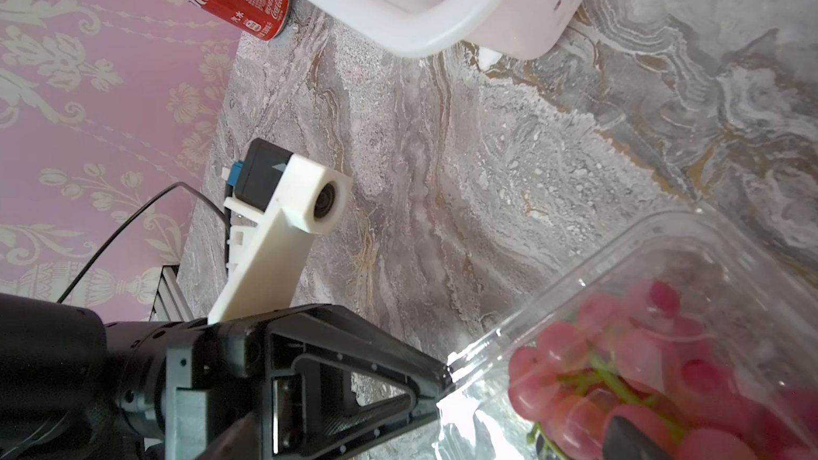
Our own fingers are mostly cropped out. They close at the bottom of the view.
Query: What is the separation between the fingertips and the container near 725,331? Answer in inches.
Result: 5.3 inches
